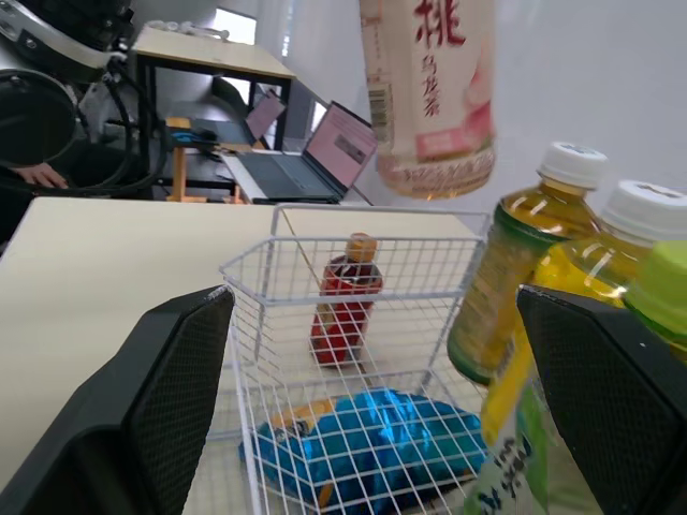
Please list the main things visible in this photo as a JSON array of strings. ["wire basket", "bottles", "shiny packet", "laptops", "tables", "gripper fingers"]
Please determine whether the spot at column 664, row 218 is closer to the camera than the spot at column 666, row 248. no
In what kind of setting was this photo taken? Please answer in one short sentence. The photo was taken indoors, in a room with tables and a plain wall.
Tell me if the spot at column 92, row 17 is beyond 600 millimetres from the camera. no
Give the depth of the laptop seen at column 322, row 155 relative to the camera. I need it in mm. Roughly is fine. 1283 millimetres
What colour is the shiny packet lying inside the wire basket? Mostly bright blue
